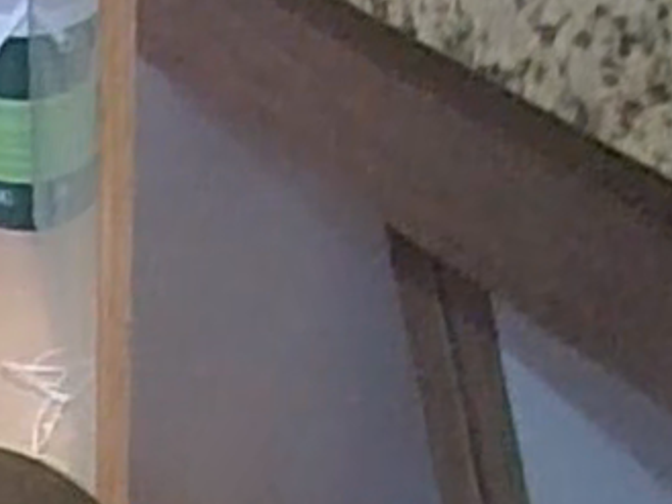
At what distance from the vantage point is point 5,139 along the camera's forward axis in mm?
1285

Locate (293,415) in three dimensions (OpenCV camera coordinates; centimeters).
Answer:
(-1.9, 7.3, 68.6)

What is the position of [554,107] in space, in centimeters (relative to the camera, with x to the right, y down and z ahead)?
(4.3, -2.9, 30.6)

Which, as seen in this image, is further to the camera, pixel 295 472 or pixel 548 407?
pixel 295 472

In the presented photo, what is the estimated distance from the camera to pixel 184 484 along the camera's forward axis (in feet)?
2.34

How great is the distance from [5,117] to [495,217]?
954 mm

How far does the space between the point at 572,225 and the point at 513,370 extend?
177 mm

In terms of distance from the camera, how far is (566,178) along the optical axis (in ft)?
1.14

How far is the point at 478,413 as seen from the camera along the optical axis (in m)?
0.55

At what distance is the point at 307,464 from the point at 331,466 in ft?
0.04

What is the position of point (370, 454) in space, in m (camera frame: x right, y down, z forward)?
(0.015, 0.089, 0.686)

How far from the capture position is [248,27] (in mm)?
412

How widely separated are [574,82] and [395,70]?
82 mm

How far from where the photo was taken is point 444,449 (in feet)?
1.88

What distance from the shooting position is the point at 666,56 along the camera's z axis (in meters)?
0.28

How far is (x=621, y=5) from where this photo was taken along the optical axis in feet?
0.93

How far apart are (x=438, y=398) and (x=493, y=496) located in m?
0.04

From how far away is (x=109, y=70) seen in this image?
472mm

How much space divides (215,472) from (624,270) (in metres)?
0.39
